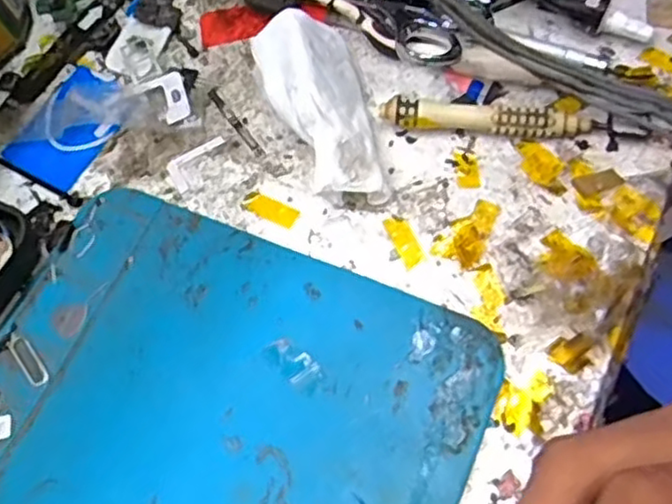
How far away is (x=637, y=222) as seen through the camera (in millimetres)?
280

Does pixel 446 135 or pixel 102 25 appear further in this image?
pixel 102 25

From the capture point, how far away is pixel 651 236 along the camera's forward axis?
0.275 metres

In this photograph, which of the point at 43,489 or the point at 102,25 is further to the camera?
the point at 102,25

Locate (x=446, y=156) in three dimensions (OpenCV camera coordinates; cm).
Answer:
(5.1, -4.3, 30.5)

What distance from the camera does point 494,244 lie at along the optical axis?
0.285 m

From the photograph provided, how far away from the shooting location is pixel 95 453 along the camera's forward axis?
0.892 feet

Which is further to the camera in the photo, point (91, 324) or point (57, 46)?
point (57, 46)

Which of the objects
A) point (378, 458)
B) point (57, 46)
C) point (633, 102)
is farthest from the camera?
point (57, 46)

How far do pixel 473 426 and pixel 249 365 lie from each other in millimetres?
91

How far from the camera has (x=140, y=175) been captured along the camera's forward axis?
12.72 inches

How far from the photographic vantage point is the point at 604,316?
10.30 inches

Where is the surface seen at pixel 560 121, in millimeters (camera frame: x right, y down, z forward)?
(100, -58, 293)

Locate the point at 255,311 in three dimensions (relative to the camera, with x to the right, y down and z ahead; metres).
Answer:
(-0.033, 0.025, 0.286)

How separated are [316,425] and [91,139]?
17.7cm

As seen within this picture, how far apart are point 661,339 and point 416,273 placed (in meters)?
0.972

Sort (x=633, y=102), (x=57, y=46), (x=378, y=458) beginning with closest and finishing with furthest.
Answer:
1. (x=378, y=458)
2. (x=633, y=102)
3. (x=57, y=46)

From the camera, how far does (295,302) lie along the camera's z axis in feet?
0.934

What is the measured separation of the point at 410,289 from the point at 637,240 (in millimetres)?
97

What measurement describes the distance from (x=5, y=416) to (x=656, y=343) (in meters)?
1.060

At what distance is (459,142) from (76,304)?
0.595 feet

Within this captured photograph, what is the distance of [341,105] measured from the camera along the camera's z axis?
0.989 ft

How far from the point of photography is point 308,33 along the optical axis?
1.014 ft
